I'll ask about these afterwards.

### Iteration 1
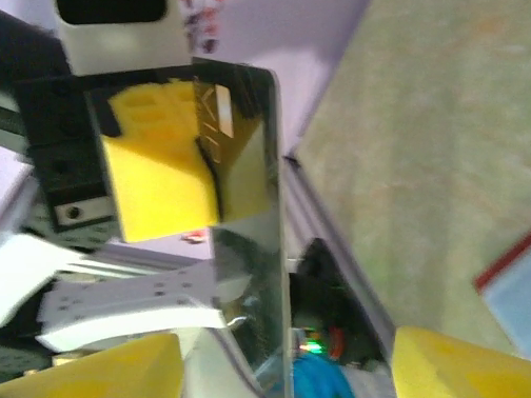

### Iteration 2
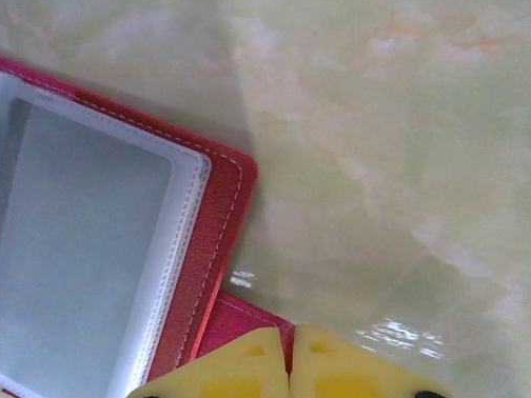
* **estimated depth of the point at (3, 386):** 5.3in
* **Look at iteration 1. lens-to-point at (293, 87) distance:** 26.8in
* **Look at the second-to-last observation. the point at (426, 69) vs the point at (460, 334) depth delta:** 4.5in
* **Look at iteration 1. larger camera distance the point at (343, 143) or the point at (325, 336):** the point at (343, 143)
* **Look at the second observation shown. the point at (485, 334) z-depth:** 4.4in
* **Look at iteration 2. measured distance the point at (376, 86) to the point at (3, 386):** 5.8in
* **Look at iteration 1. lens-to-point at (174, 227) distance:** 4.8in
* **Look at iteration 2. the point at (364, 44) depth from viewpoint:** 4.1in
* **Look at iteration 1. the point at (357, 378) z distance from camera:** 13.0in
